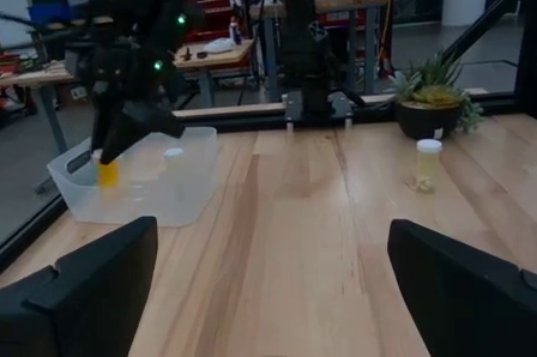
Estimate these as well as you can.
| the bottle located at (428,145) camera depth | 0.457 metres. |
| lateral correction for the bottle located at (428,145) | Right. |
